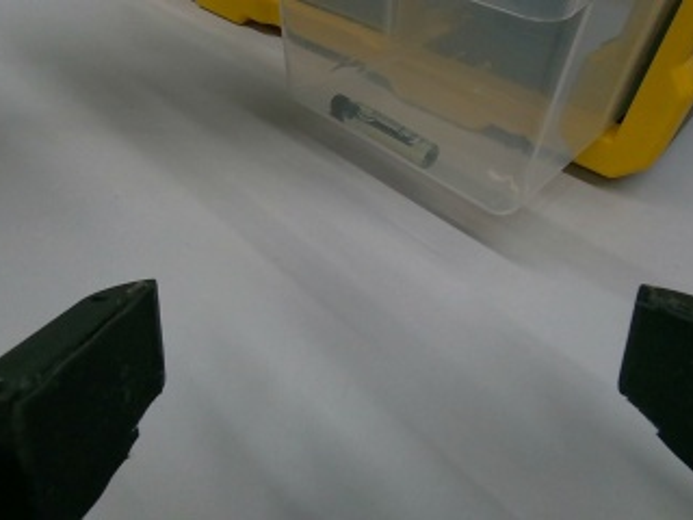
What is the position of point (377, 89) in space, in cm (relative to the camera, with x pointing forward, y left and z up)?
(17.3, -1.2, 6.3)

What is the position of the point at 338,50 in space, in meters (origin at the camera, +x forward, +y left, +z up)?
(0.177, 0.003, 0.079)

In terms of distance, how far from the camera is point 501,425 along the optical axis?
5.30 inches

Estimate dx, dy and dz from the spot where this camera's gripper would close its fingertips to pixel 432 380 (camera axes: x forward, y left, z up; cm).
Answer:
(3.2, -1.8, -3.0)

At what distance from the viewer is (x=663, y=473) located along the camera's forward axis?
0.413 feet

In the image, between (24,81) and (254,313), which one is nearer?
(254,313)

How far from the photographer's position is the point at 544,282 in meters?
0.17

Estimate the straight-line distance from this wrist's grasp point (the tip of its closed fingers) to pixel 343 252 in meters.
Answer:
0.07

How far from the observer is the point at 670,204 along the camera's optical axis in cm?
19.8

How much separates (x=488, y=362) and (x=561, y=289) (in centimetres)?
4.4

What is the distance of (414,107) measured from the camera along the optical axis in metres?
0.17

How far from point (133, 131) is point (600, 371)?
9.05 inches

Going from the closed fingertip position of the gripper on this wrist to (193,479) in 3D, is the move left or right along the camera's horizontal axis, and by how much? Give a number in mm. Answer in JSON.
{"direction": "left", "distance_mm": 49}

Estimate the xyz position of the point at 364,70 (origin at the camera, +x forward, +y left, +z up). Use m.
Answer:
(0.172, -0.007, 0.070)

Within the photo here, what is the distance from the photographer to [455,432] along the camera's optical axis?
13.4 centimetres

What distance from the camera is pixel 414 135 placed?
0.563 ft

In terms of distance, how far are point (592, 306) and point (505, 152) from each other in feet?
0.20

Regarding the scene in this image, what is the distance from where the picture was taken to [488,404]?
13.9cm

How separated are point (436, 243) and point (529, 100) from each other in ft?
0.21

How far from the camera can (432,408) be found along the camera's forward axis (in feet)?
0.45

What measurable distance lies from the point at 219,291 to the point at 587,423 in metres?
0.12

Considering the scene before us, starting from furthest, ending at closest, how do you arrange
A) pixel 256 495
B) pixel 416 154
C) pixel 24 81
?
pixel 24 81
pixel 416 154
pixel 256 495

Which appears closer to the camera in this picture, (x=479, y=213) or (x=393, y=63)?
(x=393, y=63)

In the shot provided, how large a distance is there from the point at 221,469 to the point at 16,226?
13.9 cm

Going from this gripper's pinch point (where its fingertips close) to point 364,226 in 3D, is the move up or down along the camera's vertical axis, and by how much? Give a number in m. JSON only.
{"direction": "up", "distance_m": 0.020}

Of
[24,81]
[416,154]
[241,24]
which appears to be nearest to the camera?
[416,154]

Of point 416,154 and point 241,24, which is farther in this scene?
point 241,24
